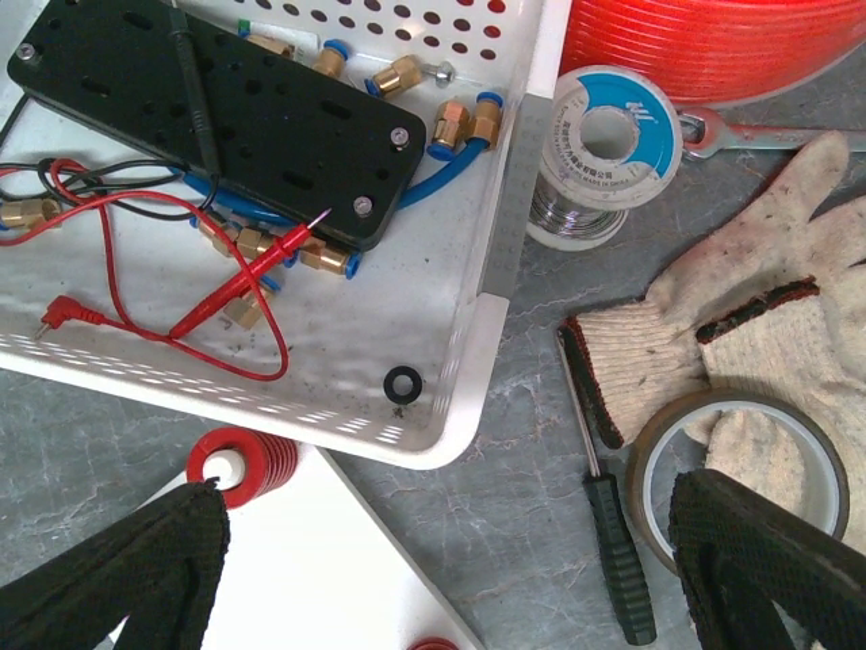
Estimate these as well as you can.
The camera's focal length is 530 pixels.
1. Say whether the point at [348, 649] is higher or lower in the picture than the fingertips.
Lower.
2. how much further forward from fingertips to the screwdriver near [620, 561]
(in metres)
Around 0.092 m.
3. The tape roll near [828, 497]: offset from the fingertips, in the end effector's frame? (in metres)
Right by 0.176 m, down by 0.102 m and forward by 0.106 m.
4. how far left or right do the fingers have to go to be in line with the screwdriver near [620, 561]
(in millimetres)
Right by 83 mm.
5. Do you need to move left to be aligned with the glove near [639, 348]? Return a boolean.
False
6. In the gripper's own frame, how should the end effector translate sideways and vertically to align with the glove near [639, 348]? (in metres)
Right by 0.098 m and down by 0.053 m.
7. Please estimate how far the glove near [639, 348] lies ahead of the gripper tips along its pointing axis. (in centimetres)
Around 15.2 cm.
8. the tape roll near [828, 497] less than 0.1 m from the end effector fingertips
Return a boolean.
False
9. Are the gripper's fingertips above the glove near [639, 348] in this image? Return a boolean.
False.
